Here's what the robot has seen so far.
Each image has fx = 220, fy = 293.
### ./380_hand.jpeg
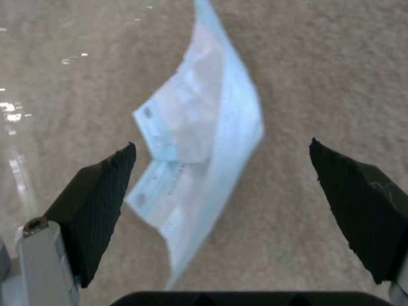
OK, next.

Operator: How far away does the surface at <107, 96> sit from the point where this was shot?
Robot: Approximately 186 mm.
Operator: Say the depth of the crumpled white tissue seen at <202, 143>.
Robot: Approximately 156 mm.
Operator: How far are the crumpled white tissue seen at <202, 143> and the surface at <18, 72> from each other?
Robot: Approximately 194 mm.
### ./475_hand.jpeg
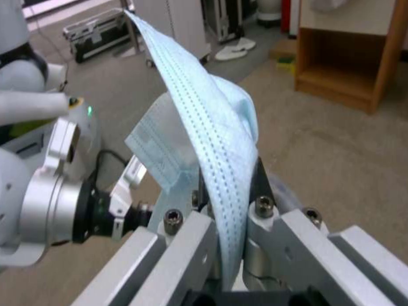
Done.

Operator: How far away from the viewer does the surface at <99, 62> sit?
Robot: Approximately 2424 mm.
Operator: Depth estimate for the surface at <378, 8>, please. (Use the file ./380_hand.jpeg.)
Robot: Approximately 143 mm.
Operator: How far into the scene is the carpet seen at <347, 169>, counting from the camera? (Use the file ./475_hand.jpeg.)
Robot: Approximately 836 mm.
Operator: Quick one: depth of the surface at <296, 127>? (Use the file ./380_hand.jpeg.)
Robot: Approximately 157 mm.
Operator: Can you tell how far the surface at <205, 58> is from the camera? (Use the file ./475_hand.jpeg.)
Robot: Approximately 1785 mm.
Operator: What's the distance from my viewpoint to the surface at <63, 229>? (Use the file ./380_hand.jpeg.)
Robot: Approximately 70 mm.
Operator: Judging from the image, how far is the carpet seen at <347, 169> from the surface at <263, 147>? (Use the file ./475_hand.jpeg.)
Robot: Approximately 341 mm.
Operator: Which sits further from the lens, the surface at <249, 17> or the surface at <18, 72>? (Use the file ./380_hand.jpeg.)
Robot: The surface at <18, 72>.
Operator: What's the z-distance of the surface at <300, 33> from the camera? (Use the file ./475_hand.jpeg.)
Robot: Approximately 1110 mm.
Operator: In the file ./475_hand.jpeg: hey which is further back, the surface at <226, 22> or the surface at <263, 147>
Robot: The surface at <226, 22>.
